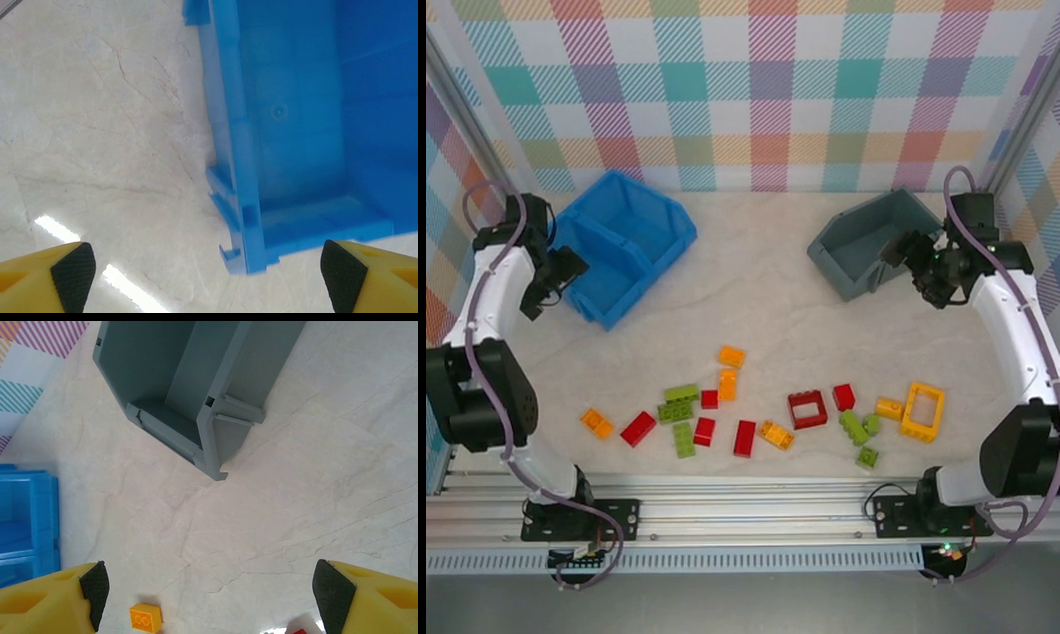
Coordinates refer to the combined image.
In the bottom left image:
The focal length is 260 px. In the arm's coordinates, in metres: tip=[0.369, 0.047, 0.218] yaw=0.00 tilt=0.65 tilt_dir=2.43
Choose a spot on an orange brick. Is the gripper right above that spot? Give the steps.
Orange brick: pixel (145, 618)
Where the gripper would land: (307, 501)
Error right in the picture ~ -0.229 m
Error up in the picture ~ -0.190 m
Picture right, in the arm's axes = (cos(yaw), sin(yaw)) = (cos(0.00), sin(0.00)) = (1.000, 0.000)
Picture up, in the arm's axes = (-sin(yaw), cos(yaw)) = (0.000, 1.000)
Move = error right * picture right + error up * picture up = -0.229 * (1.000, 0.000) + (-0.190) * (0.000, 1.000) = (-0.229, -0.190) m
New position = tip + move = (0.369, 0.047) + (-0.229, -0.190) = (0.140, -0.143) m
Length of the move = sqrt((-0.229)**2 + (-0.190)**2) = 0.298 m
Lined up (within 0.02 m)? 0.298 >= 0.02, so no
